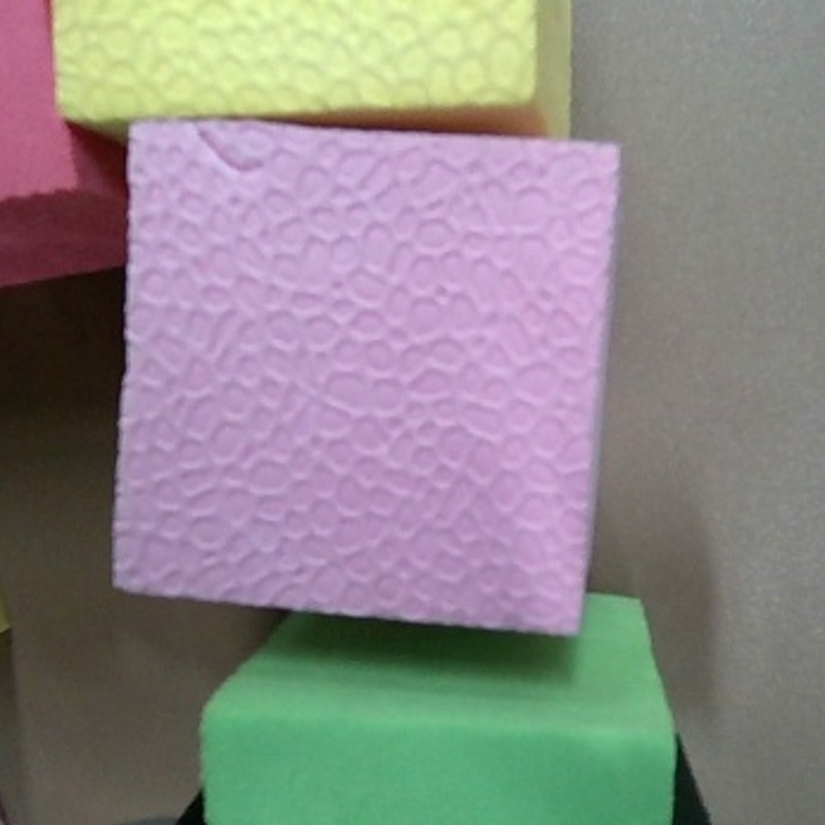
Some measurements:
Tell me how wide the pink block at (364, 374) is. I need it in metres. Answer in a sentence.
The real width of the pink block at (364, 374) is roughly 0.060 m.

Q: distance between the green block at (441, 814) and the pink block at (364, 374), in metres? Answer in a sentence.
From the green block at (441, 814) to the pink block at (364, 374) it is 0.055 m.

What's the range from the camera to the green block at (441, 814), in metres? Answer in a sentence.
The green block at (441, 814) sits 0.114 m from the camera.

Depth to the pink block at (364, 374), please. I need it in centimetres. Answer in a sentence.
The pink block at (364, 374) appears at a camera distance of 11.4 cm.

